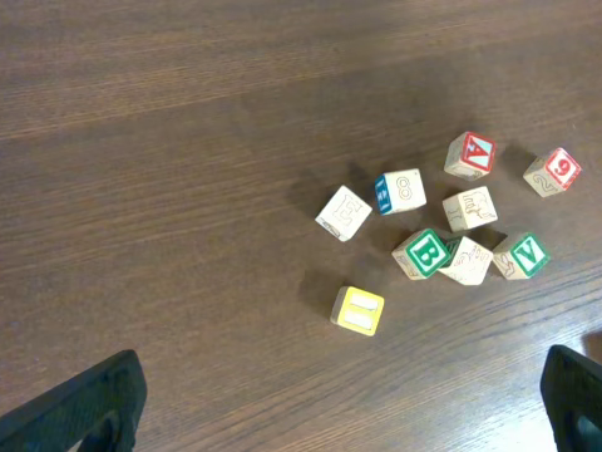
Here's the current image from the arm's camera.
If I put my fingers on the left side of the red-and-white cube located at (552, 171), from the camera's view, are they between the red-and-white cube located at (552, 171) and the pale block located at (346, 211)?
Answer:
yes
Seen from the camera, in which direction would pushing the red-and-white cube located at (552, 171) sideways never bring it nearer to the green-marked cube located at (422, 255): right or left?
Answer:
right
If the picture loses rows of pixels from its top, does the yellow-faced cube located at (360, 305) outlast the pale block located at (346, 211)?
Answer:
yes
